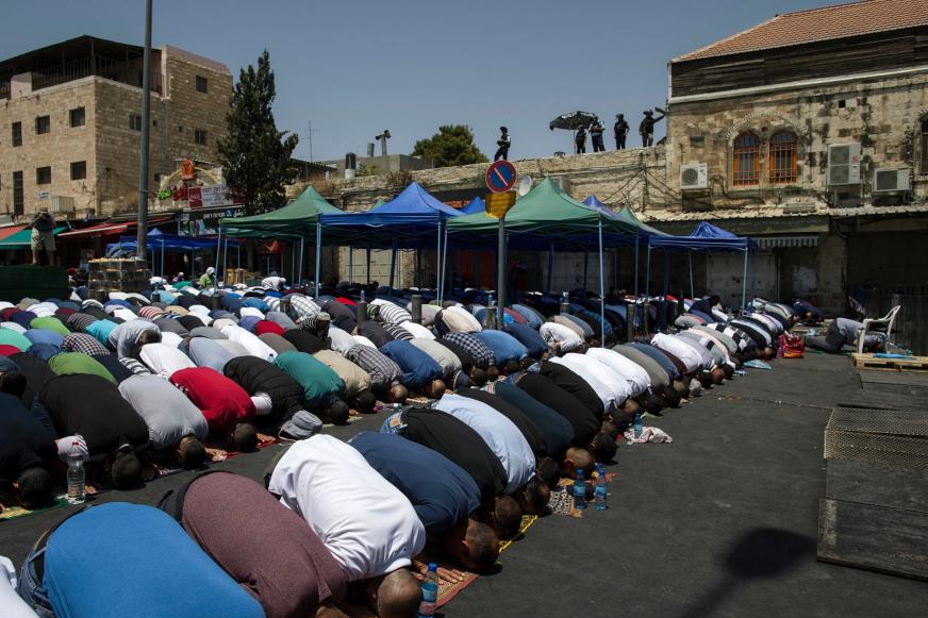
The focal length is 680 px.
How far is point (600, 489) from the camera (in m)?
5.398
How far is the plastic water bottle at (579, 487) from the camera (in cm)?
530.5
